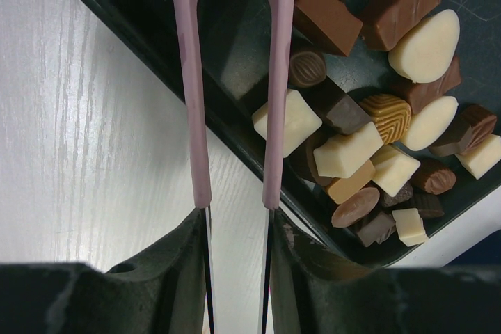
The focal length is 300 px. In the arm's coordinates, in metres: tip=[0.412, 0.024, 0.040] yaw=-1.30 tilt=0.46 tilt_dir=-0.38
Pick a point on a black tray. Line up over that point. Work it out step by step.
Black tray: at (494, 51)
Going straight down, the gripper lands at: (223, 176)
Gap right in the picture: about 0.176 m
Gap up in the picture: about 0.060 m
Picture right, in the arm's axes = (cos(yaw), sin(yaw)) = (cos(-1.30), sin(-1.30)) = (0.267, -0.964)
Picture up, in the arm's axes = (-sin(yaw), cos(yaw)) = (0.964, 0.267)
Move = gap right * picture right + gap up * picture up = 0.176 * (0.267, -0.964) + 0.060 * (0.964, 0.267) = (0.105, -0.154) m
New position = tip + move = (0.412, 0.024) + (0.105, -0.154) = (0.517, -0.130) m
Length of the move = sqrt(0.105^2 + (-0.154)^2) = 0.186 m
Lined up before moving (within 0.02 m)? 0.186 >= 0.02, so no
